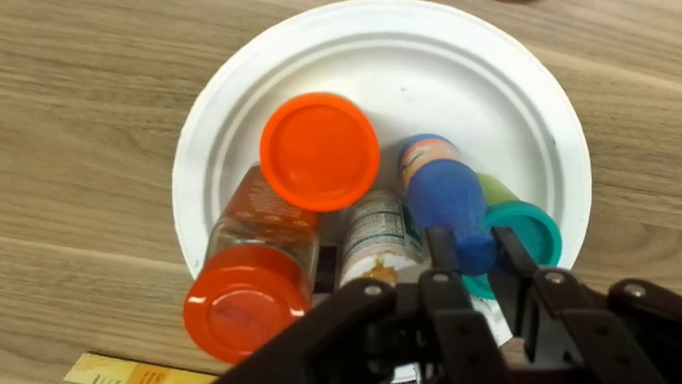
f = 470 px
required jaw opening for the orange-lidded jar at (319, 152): 0.05 m
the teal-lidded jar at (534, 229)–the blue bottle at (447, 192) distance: 0.04 m
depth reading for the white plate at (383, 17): 0.22 m
